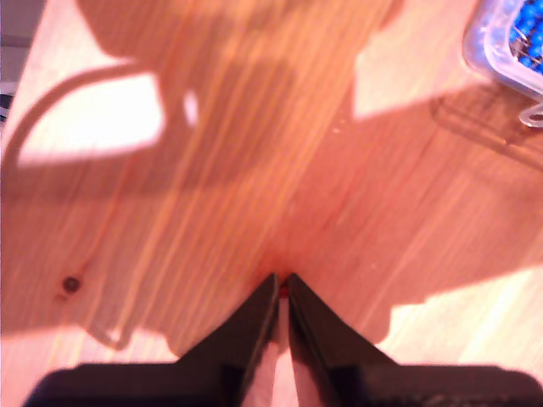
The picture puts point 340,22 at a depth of 4.4 in.
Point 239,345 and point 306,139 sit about 2.5 in from each other.
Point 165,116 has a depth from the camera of 4.5 in.
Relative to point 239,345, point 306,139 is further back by 1.3 in.
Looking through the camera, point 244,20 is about 4.3 in away.
